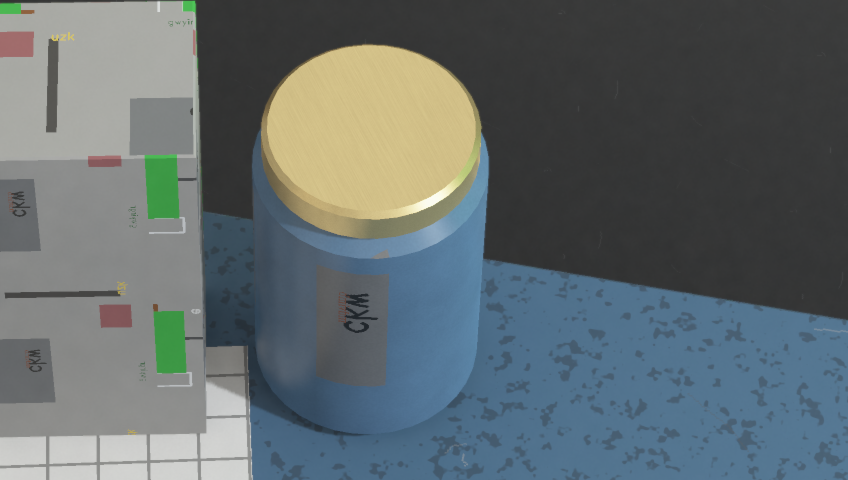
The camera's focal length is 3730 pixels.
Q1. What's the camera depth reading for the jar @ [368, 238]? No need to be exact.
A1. 1.2 m

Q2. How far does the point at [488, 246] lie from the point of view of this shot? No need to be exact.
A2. 1.8 m

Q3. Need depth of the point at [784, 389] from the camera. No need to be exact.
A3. 1.4 m

